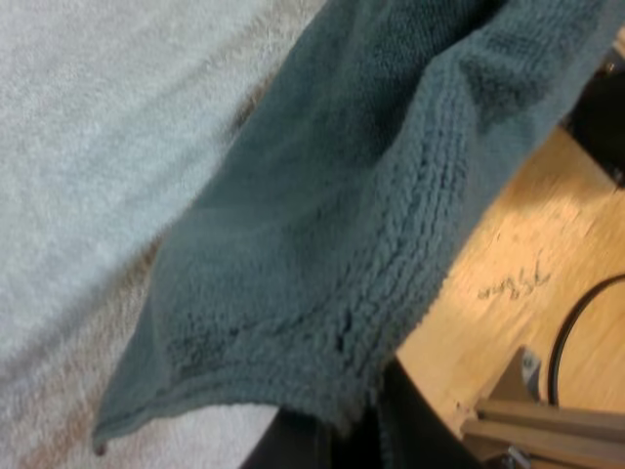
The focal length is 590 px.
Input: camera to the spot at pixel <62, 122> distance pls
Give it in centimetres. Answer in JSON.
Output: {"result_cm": 37.9}
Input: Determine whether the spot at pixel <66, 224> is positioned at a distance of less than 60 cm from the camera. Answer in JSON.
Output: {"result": true}
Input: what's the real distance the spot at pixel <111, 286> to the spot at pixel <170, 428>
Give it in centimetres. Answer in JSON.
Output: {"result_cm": 9.4}
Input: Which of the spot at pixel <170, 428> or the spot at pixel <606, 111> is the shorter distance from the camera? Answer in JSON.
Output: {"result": "spot at pixel <170, 428>"}
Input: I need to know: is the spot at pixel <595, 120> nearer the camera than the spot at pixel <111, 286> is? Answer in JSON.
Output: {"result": false}
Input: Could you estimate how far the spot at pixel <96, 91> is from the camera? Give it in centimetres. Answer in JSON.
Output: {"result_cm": 39.0}
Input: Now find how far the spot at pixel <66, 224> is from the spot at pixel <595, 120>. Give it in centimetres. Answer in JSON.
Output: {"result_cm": 40.8}
